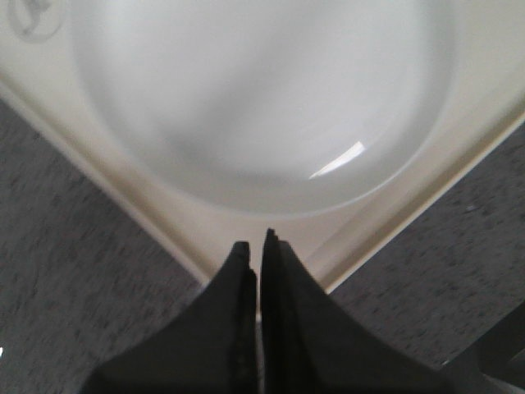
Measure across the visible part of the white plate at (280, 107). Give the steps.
Real span ≈ 16.6 cm
Edge pixels: (95, 107), (442, 107)
Span in the image = 442 - 95 = 347 px
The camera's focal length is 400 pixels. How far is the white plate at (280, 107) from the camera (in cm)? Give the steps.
Distance from the camera = focal length × real span / span in the image = 400 × 16.6 / 347 = 19.1 cm
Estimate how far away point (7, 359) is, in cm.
22.5
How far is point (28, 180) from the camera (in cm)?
21.9
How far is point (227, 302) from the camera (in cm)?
8.4
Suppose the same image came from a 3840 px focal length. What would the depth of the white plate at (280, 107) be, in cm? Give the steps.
Distance from the camera = focal length × real span / span in the image = 3840 × 16.6 / 347 = 183.7 cm
